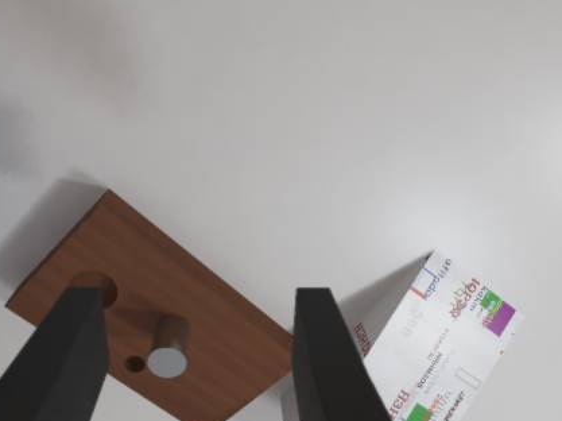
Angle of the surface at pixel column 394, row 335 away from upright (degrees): 68
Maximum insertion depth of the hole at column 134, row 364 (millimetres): 5
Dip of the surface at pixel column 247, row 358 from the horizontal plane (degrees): 0
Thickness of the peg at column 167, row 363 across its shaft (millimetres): 14
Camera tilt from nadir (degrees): 26
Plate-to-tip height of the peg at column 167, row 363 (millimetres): 19
